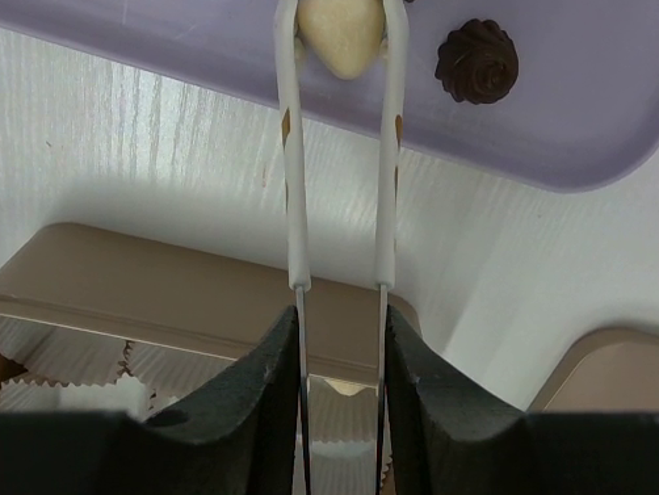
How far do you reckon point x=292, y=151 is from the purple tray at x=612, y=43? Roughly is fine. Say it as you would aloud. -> five inches
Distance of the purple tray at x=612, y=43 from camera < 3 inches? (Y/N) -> N
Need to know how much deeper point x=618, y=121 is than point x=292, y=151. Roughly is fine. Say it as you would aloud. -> two inches
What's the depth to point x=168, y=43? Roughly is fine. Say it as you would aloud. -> seven inches
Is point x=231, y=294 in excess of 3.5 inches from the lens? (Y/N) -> Y
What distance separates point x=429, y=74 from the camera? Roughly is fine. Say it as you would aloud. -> seven inches
